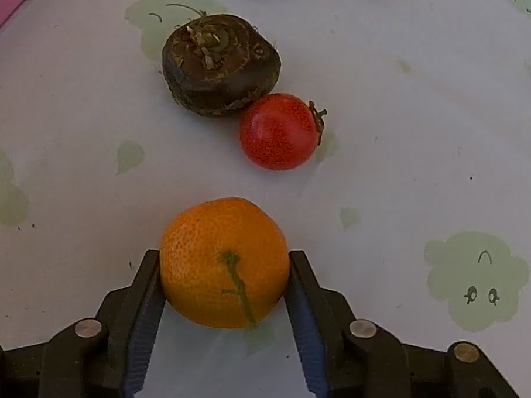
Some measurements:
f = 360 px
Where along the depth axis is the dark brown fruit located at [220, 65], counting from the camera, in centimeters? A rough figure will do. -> 13 cm
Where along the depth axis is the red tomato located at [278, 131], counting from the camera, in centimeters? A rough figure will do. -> 12 cm
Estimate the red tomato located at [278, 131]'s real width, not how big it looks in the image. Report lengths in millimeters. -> 29 mm
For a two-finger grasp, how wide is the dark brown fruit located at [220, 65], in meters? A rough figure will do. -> 0.04 m
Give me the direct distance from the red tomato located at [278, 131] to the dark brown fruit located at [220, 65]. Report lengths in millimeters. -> 32 mm
